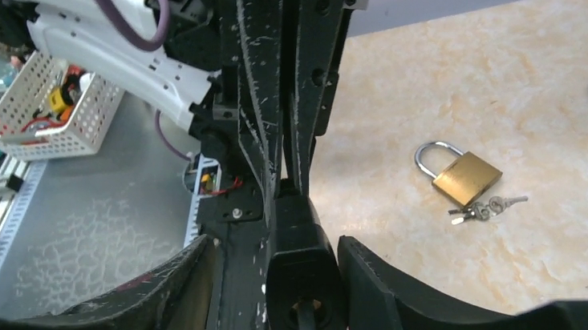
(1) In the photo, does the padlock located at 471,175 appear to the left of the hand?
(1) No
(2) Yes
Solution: 1
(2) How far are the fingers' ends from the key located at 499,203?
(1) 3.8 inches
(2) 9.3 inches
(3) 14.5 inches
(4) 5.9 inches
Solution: 3
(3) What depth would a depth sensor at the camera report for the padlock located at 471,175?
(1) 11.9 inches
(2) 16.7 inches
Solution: 2
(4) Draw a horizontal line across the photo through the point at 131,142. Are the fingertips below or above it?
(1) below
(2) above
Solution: 1
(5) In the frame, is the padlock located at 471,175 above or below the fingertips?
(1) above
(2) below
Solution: 1
